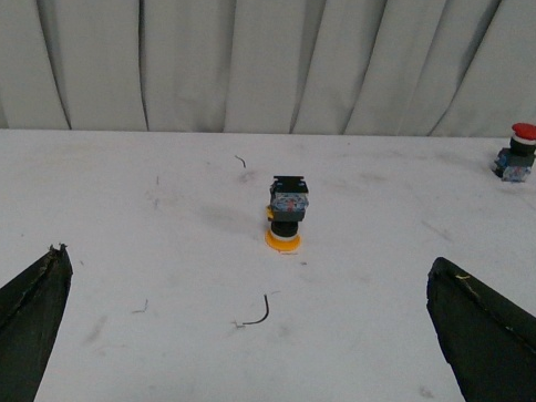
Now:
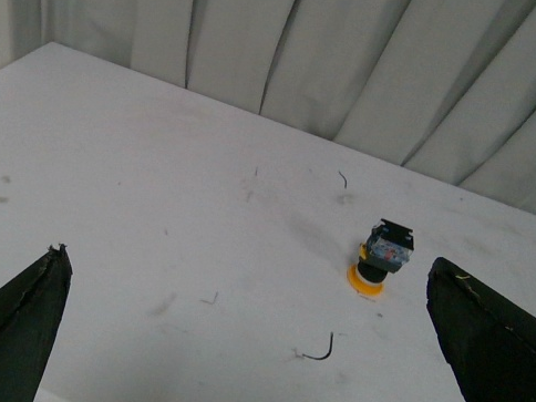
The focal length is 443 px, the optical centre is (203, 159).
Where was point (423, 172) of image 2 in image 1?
[309, 132]
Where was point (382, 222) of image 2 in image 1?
[275, 178]
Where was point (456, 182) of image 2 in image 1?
[340, 131]
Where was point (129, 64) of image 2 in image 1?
[5, 124]
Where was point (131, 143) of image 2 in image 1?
[26, 194]
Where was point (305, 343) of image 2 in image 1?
[242, 313]
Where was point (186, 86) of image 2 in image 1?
[70, 127]
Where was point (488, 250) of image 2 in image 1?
[383, 177]
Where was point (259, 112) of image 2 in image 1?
[147, 128]
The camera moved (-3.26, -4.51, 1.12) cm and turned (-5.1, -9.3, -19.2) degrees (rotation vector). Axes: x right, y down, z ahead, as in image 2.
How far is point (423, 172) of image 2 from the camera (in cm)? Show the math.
Same point in image 1: (309, 132)
Lens distortion: small
Corrected for the turn = (309, 132) rotated by (5.1, 9.3, 19.2) degrees = (398, 141)
Shift in y = 141 - 172 = -31 px
Pixels from centre = 141 - 159 = -18 px
Depth = (focal length * move down - pixels from centre * move ahead) / shift = (443 * (-4.51) - (-18) * 1.12) / (-31) = (-1997.93 - (-20.16)) / (-31) = -1977.77 / (-31) = 63.8 cm
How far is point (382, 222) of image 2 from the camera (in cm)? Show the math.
Same point in image 1: (275, 178)
Lens distortion: small
Corrected for the turn = (275, 178) rotated by (5.1, 9.3, 19.2) degrees = (346, 175)
Shift in y = 175 - 222 = -47 px
Pixels from centre = 175 - 159 = 16 px
Depth = (focal length * move down - pixels from centre * move ahead) / shift = (443 * (-4.51) - 16 * 1.12) / (-47) = (-1997.93 - 17.92) / (-47) = -2015.85 / (-47) = 42.9 cm
